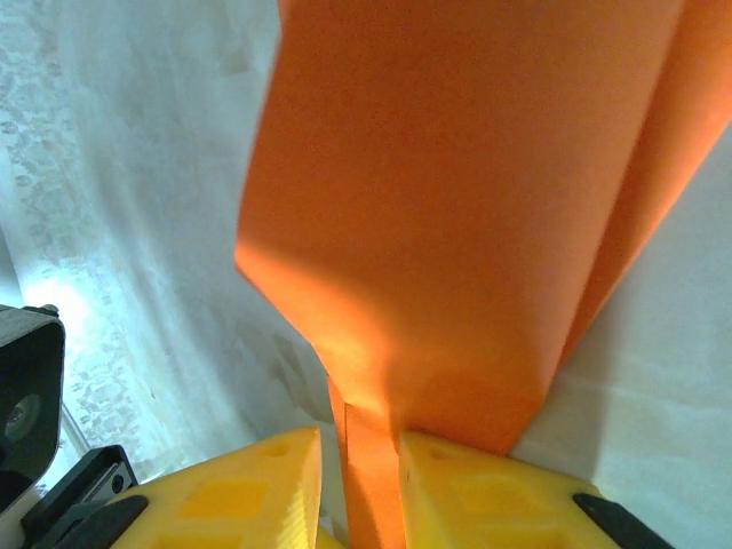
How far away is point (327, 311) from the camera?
90 mm

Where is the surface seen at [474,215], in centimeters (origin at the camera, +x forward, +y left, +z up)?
(6.4, -1.5, 0.9)

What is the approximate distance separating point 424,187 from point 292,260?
3.4 centimetres

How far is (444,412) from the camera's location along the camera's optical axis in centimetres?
8.1

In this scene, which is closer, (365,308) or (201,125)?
(365,308)

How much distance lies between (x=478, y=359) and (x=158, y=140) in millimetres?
122

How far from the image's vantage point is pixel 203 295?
0.15 meters

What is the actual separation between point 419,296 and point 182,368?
141 millimetres

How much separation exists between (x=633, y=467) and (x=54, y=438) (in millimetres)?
132

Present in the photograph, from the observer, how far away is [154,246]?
167 mm

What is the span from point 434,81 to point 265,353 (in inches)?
3.56

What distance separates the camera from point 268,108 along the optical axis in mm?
85

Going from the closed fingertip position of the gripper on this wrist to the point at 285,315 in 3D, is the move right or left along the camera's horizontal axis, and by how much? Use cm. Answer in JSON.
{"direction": "left", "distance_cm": 1.9}

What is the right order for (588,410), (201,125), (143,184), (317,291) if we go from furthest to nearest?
(143,184) → (201,125) → (317,291) → (588,410)

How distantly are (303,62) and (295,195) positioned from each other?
0.076 ft

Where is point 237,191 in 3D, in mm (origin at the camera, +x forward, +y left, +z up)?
(115, 33, 22)

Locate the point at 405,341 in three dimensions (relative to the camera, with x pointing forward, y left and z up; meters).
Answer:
(0.079, -0.007, -0.011)

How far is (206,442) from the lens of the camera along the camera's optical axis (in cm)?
18.8

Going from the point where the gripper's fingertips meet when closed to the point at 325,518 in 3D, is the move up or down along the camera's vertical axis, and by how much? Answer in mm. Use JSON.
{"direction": "down", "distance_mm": 34}

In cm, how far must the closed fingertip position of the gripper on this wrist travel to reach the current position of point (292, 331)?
3.6

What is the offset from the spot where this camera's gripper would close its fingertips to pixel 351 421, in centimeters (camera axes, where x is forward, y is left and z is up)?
(0.8, 0.4, 0.3)

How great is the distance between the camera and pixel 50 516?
12.6 centimetres

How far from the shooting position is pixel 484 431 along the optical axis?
77 millimetres

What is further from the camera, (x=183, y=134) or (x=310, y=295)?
(x=183, y=134)

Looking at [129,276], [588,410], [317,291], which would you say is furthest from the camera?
[129,276]

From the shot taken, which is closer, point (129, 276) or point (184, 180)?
point (184, 180)

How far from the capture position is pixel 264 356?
0.424 ft
